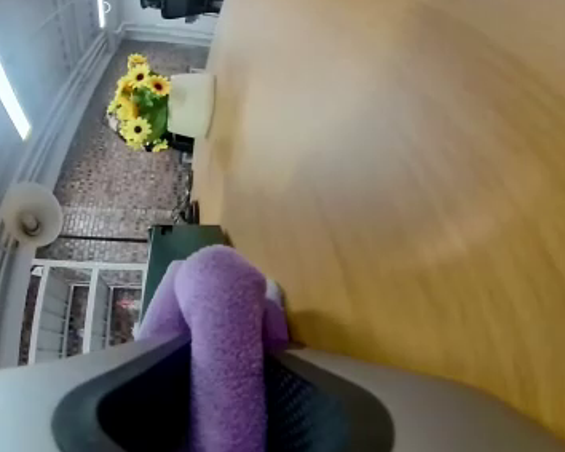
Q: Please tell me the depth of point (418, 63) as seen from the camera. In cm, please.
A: Approximately 6.0 cm.
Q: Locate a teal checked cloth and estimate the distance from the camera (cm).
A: I don't see any teal checked cloth in this image.
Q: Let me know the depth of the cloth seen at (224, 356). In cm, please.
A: Estimated at 8.0 cm.
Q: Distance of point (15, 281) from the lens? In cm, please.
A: It's 155.9 cm away.
